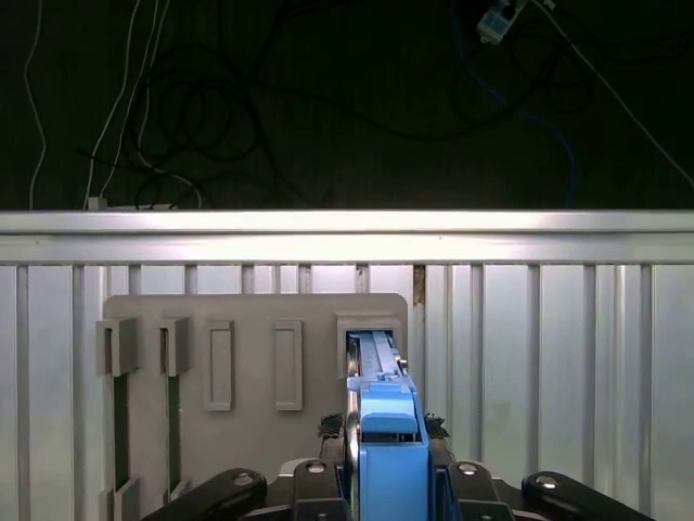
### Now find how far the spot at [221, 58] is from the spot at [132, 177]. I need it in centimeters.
approximately 39.1 cm

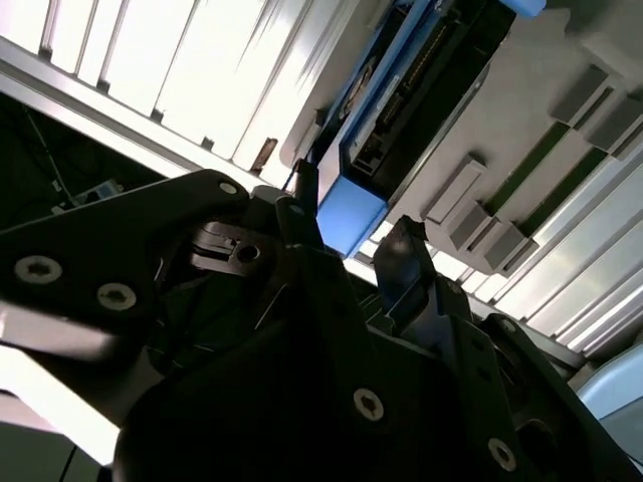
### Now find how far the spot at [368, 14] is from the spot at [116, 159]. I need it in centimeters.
approximately 109.3 cm

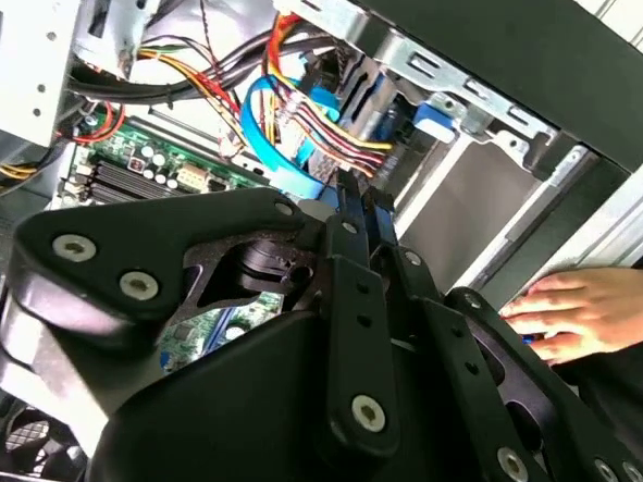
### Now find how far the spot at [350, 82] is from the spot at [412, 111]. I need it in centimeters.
approximately 8.3 cm

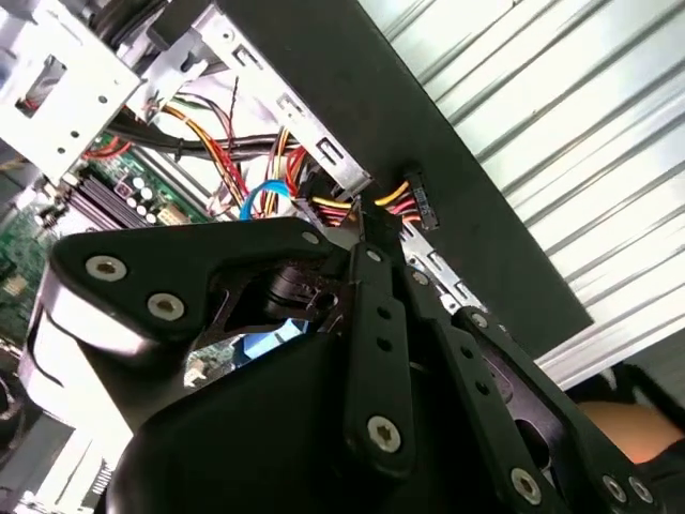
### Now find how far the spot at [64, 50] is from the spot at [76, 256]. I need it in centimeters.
approximately 12.9 cm

